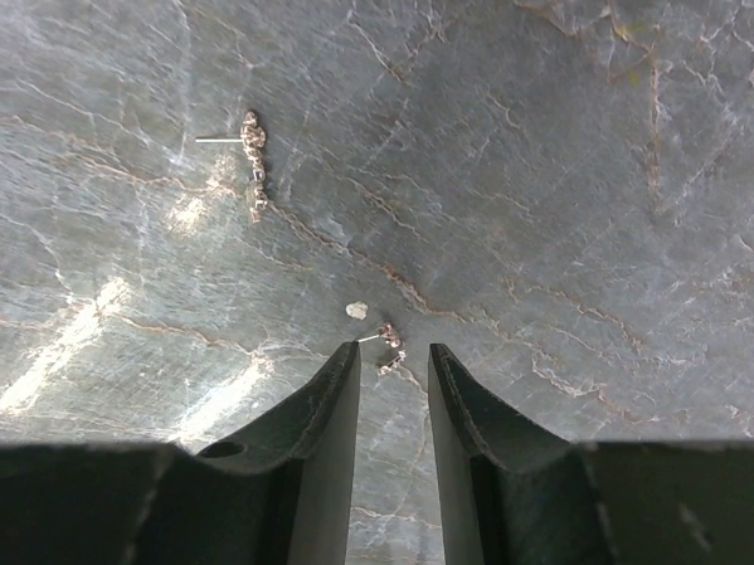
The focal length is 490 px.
**Question:** from the fingertips, is the tiny silvery earring @ (x=253, y=135) under 100 mm away
Reply YES or NO.
**Answer:** YES

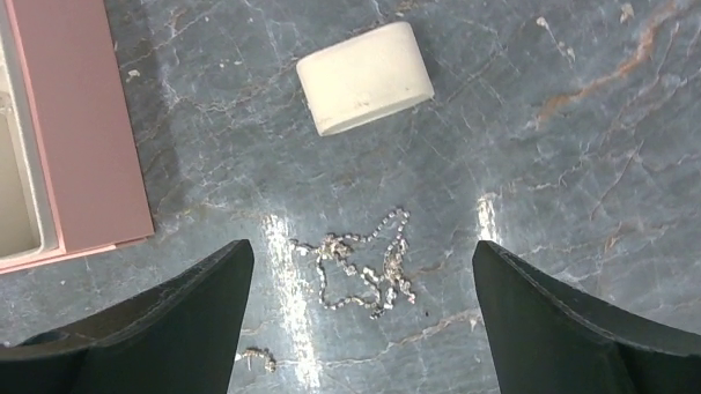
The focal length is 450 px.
**Question:** from the fingertips, is the pink box @ (x=73, y=197) under 400 mm away
Reply YES or NO.
**Answer:** YES

